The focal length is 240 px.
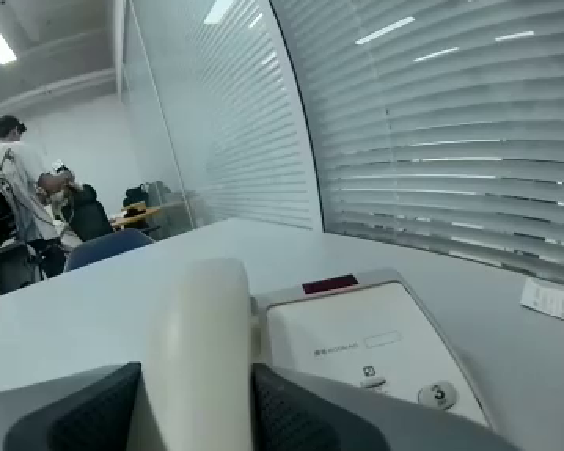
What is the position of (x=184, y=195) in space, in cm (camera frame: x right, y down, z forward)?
(-62.9, -21.1, 147.6)

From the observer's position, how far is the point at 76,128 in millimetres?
2609

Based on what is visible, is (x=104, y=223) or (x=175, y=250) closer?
(x=175, y=250)

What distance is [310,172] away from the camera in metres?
0.535

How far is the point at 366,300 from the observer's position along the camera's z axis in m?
0.164

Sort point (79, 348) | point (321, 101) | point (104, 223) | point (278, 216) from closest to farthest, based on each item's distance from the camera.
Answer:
1. point (79, 348)
2. point (321, 101)
3. point (278, 216)
4. point (104, 223)

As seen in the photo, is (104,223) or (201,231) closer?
(201,231)

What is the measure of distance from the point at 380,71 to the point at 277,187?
14.93 inches

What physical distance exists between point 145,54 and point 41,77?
292.0cm

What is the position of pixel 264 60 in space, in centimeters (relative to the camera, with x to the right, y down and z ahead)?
(-1.7, -38.8, 52.0)

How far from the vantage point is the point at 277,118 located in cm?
56.9

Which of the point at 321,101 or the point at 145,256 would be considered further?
the point at 145,256

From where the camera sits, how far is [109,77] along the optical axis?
249.5 centimetres

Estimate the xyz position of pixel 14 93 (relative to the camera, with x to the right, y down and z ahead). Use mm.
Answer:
(-3626, -2201, 1817)

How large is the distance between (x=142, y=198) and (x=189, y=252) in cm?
347.7

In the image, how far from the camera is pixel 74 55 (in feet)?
7.407

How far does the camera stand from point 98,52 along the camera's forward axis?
248.9 cm

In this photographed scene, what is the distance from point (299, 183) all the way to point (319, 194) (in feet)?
0.223

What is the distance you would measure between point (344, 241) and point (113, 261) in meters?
0.657

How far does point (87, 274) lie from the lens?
1.729ft

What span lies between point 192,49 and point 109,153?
3.279 metres

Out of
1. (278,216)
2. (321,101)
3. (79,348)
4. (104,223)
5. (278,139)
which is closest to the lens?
(79,348)

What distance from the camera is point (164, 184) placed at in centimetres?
194.1
